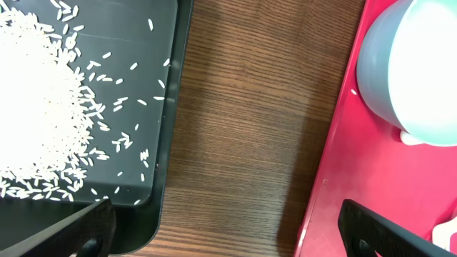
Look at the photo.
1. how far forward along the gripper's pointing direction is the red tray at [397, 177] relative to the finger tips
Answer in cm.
11.2 centimeters.
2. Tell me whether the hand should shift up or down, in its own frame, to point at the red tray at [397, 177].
Down.
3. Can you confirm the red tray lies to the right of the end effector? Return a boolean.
True
